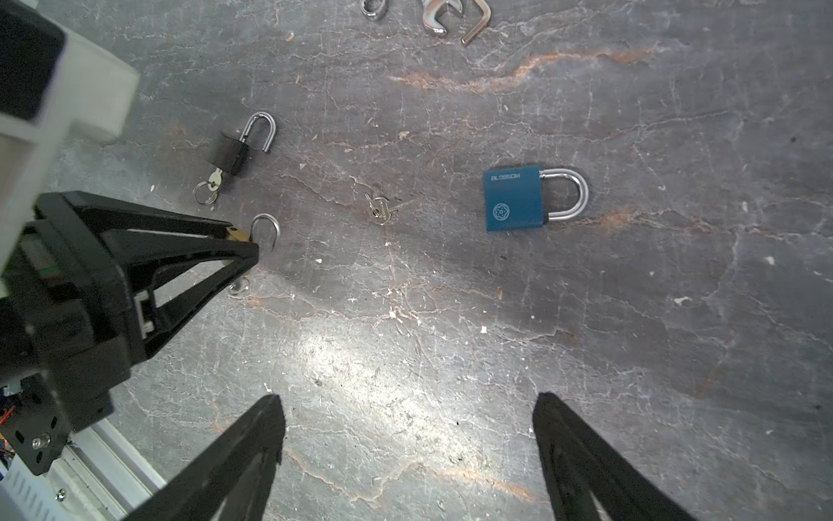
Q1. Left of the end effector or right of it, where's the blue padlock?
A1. Right.

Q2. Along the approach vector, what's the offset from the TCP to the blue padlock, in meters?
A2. 0.115 meters.

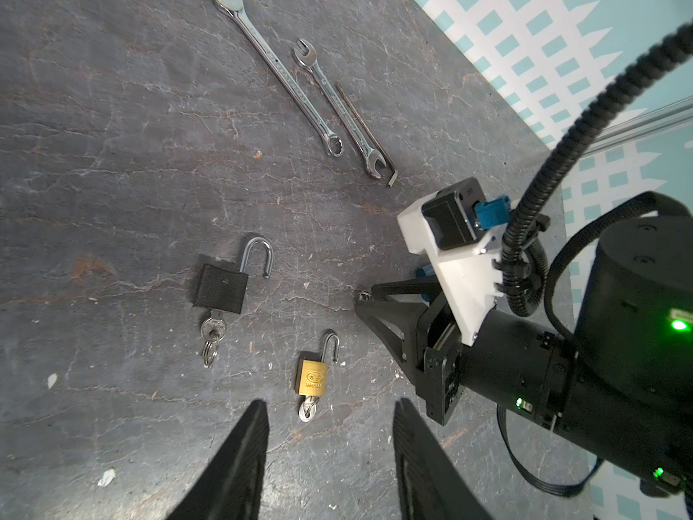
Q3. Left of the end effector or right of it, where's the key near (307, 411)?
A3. Left.

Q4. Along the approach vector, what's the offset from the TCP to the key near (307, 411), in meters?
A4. 0.094 meters.

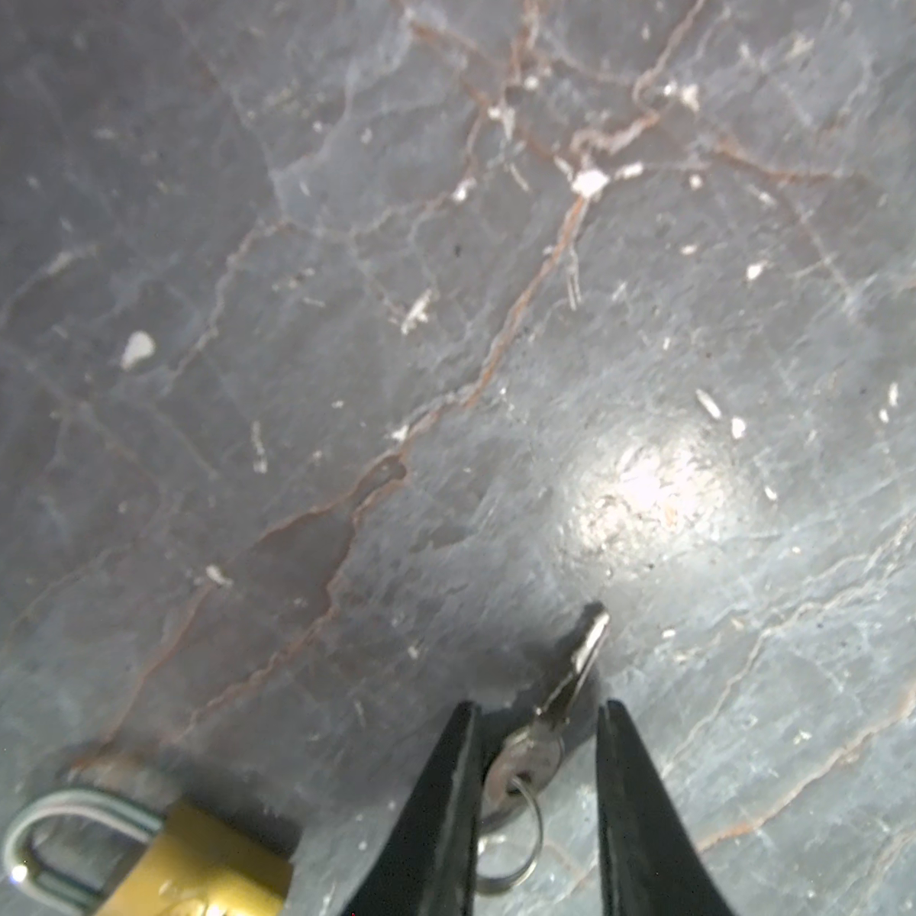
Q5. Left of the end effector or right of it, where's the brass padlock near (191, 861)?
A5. Left.

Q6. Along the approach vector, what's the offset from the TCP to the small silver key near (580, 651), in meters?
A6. 0.009 meters.

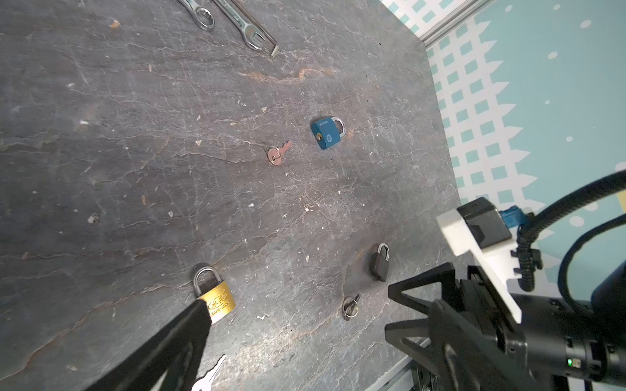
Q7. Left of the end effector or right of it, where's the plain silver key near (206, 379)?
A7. Left.

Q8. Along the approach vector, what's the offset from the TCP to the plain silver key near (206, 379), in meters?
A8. 0.033 meters.

